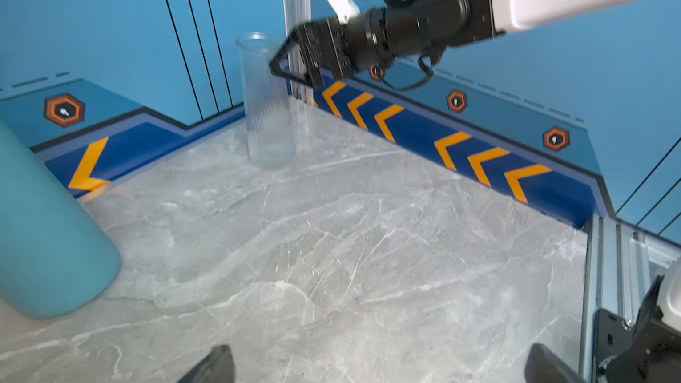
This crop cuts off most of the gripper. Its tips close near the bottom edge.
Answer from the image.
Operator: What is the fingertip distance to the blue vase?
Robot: 38.9 cm.
